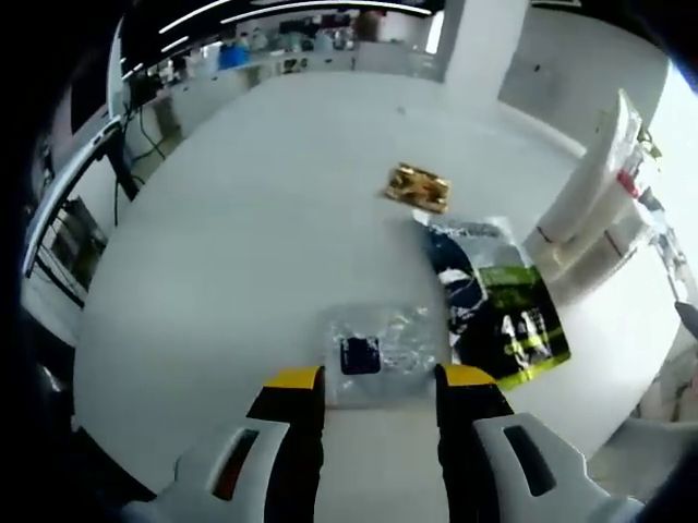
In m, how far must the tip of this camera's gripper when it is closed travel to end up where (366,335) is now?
0.018

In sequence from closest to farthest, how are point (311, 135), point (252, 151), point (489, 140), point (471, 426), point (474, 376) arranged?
point (471, 426)
point (474, 376)
point (252, 151)
point (311, 135)
point (489, 140)

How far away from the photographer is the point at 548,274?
0.604 feet

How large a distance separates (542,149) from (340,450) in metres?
0.715

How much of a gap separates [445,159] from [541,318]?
0.229 meters

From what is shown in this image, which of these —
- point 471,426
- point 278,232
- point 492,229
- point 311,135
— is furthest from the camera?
point 311,135

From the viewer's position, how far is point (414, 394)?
0.397 ft

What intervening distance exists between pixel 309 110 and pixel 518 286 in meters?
0.433

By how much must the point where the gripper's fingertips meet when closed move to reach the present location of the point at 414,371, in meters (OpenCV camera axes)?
(0.029, 0.012, 0.005)

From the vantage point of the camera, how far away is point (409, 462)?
0.316ft

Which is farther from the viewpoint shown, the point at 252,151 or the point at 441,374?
the point at 252,151

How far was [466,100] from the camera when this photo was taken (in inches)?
22.11

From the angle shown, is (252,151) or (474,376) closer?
(474,376)

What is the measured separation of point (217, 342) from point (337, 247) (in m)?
0.113

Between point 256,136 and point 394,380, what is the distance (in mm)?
360

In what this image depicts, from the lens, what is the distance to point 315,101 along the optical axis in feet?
1.264

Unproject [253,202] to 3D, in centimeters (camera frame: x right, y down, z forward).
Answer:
(-11.3, -6.3, 19.7)

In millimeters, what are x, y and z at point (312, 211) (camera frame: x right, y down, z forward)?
(-51, -49, 195)

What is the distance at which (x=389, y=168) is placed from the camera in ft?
0.806

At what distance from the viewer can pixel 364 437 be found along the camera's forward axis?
0.105 meters

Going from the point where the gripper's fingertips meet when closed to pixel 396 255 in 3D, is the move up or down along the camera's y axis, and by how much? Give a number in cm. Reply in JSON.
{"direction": "up", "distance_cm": 6.0}

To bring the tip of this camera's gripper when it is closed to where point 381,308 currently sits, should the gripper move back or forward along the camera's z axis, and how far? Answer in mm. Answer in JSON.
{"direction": "forward", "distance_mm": 26}

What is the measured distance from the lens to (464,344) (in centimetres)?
13.7

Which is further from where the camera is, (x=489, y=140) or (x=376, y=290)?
(x=489, y=140)

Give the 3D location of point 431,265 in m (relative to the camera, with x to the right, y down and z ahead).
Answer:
(0.046, -0.002, 0.173)

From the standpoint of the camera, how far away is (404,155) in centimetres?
26.7

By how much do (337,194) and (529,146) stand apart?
1.698 ft
